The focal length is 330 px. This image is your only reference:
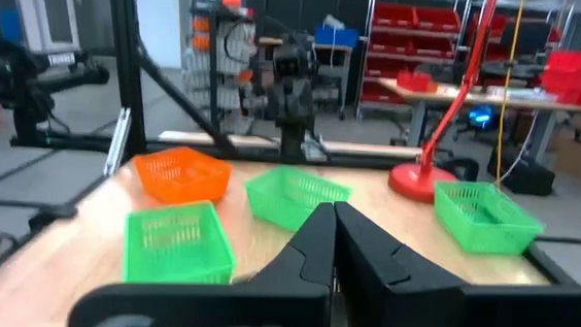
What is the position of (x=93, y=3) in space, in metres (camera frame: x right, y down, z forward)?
(-2.396, -1.942, 4.052)

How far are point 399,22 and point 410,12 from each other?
0.480ft

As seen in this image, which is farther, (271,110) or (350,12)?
(350,12)

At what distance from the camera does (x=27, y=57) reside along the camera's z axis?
690 millimetres

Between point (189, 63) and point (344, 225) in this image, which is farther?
point (189, 63)

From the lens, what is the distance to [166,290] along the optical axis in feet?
0.12

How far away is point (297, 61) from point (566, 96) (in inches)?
93.87

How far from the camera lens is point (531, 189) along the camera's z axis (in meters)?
2.44

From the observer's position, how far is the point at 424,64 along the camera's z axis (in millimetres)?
2717

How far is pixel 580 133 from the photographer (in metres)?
2.75

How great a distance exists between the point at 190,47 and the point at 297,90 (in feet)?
6.78

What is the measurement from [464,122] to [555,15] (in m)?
1.75

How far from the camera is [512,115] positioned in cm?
327.1

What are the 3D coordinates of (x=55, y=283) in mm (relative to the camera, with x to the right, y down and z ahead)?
(-272, 138, 392)

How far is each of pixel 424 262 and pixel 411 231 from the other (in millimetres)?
511

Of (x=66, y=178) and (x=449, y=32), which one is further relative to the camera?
(x=449, y=32)

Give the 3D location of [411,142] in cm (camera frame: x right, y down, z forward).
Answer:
(95.3, -16.2, 259.7)

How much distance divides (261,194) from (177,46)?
4.16 metres

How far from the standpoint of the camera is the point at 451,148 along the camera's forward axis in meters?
3.22

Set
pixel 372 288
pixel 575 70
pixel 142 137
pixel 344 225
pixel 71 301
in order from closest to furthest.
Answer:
1. pixel 372 288
2. pixel 344 225
3. pixel 71 301
4. pixel 142 137
5. pixel 575 70

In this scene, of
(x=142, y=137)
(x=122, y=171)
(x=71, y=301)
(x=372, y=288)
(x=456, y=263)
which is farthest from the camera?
(x=142, y=137)

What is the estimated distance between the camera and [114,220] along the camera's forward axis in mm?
519

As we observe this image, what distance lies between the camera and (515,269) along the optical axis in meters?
0.46
